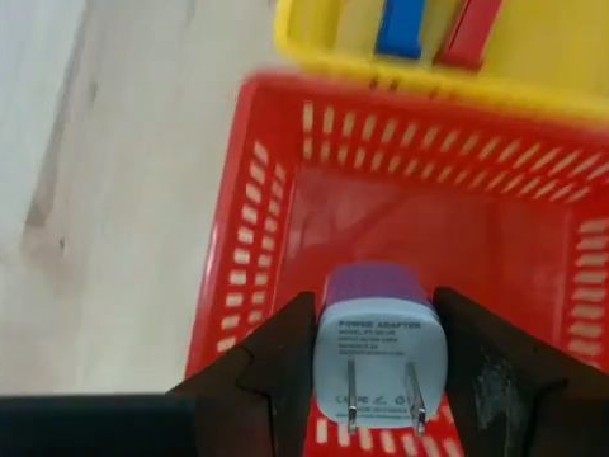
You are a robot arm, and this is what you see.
Of point (336, 253) and point (292, 343), the more distant from the viewpoint is point (336, 253).
The photo places point (149, 50) at a depth of 0.192 metres.
From the camera's viewpoint, the farther of point (279, 367) and point (495, 97) is point (495, 97).
From the lens, point (330, 340) is about 0.097 metres away.
